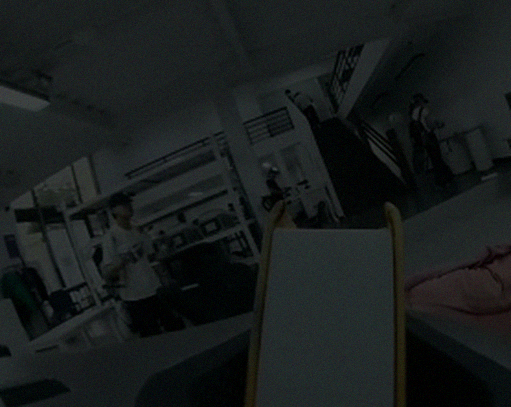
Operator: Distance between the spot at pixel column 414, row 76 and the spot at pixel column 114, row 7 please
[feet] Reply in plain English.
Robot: Around 15.3 ft.
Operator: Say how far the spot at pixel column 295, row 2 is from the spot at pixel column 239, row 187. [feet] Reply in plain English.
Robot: Close to 6.7 ft.
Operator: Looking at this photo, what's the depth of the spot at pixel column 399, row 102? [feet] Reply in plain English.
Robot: The camera is 15.3 ft from the spot at pixel column 399, row 102.
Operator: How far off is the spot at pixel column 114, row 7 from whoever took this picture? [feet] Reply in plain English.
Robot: I'd say 5.9 ft.
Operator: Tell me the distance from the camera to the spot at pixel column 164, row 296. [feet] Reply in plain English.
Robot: 4.5 ft or so.
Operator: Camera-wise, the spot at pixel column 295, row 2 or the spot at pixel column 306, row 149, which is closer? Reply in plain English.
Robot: The spot at pixel column 295, row 2 is nearer the lens.
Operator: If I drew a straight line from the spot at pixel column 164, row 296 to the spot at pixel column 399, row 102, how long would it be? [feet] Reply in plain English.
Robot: My estimate is 17.0 ft.
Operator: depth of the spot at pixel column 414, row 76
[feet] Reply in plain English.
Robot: I'd estimate 13.5 ft.
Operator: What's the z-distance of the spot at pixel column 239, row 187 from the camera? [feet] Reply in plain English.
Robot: It's roughly 10.4 ft from the lens.
